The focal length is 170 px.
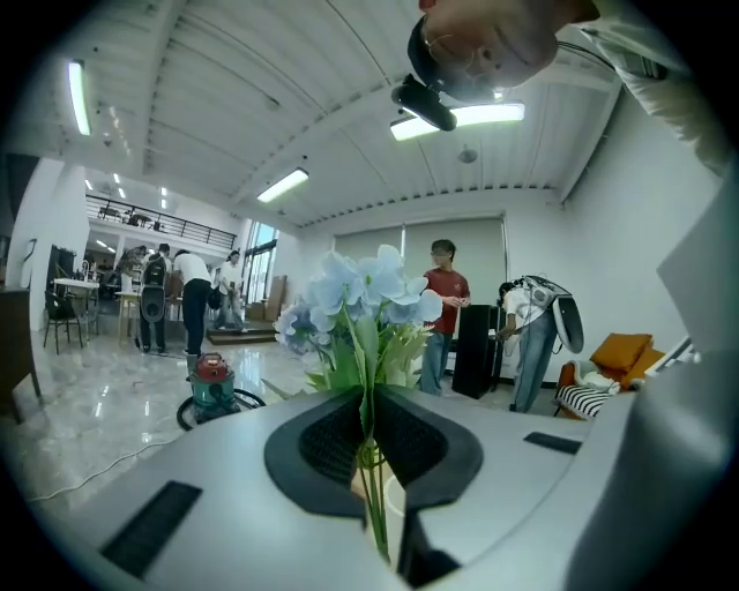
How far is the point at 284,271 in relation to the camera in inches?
179.67

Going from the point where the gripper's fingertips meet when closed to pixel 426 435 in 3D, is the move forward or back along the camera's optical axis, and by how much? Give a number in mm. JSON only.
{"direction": "back", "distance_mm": 49}

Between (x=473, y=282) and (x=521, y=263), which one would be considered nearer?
(x=521, y=263)

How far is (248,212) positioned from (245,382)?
3.438 m

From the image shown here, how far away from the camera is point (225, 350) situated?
229.8cm

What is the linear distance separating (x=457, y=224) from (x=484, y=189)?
735 mm

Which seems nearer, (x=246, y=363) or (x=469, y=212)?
(x=246, y=363)

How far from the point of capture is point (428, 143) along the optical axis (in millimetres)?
1630

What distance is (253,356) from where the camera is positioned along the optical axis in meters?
2.338

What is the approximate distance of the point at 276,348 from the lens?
9.625ft

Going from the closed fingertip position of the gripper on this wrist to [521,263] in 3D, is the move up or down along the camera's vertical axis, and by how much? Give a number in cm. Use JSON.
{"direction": "up", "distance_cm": 54.0}

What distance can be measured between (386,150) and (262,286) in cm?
481.6

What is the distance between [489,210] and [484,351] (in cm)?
217.0

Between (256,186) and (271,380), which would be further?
(256,186)

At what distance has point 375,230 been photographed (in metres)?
3.546

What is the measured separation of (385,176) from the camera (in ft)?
7.719

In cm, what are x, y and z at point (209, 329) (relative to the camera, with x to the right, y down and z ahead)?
(-296.3, 60.4, 261.6)

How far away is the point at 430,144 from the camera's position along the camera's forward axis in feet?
5.401

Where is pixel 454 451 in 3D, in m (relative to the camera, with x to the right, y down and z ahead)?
(0.033, 0.059, 0.050)

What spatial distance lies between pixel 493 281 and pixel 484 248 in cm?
54.9

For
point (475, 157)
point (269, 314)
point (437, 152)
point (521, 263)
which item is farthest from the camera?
point (269, 314)

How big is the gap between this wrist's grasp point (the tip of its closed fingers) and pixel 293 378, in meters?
2.180

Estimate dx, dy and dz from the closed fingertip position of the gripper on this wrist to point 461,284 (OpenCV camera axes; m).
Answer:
(0.930, -0.183, 1.506)

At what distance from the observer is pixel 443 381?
2143 millimetres

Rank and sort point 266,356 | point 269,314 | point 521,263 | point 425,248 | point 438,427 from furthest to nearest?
point 269,314 → point 425,248 → point 266,356 → point 521,263 → point 438,427

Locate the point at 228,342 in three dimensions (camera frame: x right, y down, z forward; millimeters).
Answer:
(-2459, 794, 2578)

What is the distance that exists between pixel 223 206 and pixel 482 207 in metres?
4.738
